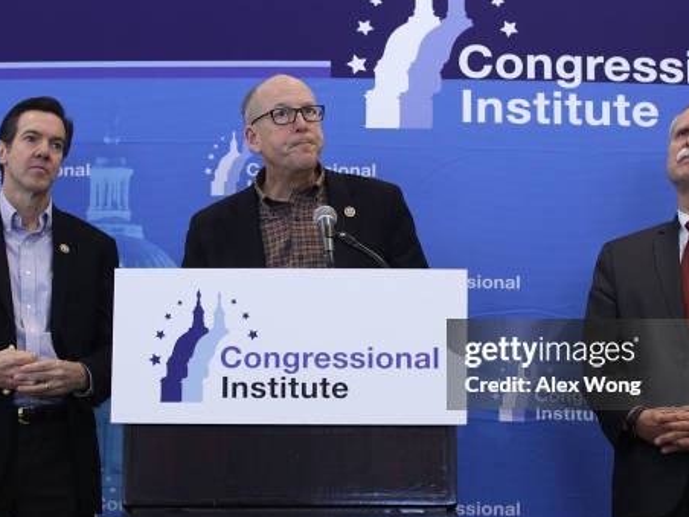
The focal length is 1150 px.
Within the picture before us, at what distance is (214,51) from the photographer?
4.33 m

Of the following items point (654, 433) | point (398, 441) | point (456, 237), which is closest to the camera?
point (398, 441)

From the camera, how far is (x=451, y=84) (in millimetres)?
4253

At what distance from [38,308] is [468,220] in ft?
5.14

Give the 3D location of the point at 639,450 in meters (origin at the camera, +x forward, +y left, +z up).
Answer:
(3.32, -0.85, -0.55)

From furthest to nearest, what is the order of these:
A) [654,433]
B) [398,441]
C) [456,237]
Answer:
[456,237] > [654,433] > [398,441]

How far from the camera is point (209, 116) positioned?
4.30 metres

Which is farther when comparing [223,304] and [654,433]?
[654,433]

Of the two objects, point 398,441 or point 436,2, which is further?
point 436,2

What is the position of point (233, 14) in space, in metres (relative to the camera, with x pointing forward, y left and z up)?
(4.34, 0.42, 0.92)

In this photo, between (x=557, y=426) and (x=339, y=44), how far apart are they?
1.61m

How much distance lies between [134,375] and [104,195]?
2.00 meters

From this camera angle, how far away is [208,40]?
4.33m

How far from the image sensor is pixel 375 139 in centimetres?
426

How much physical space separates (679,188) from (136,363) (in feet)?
6.87

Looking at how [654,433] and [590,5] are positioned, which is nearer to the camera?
[654,433]

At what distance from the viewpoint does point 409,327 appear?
7.82 feet

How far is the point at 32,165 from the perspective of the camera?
12.2 ft

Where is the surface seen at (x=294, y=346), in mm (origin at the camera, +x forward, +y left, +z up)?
(2375, 102, -182)

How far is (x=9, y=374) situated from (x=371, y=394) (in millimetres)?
1432

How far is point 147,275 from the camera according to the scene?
2.39 meters

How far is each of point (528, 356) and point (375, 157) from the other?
945mm

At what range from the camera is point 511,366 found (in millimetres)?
3620
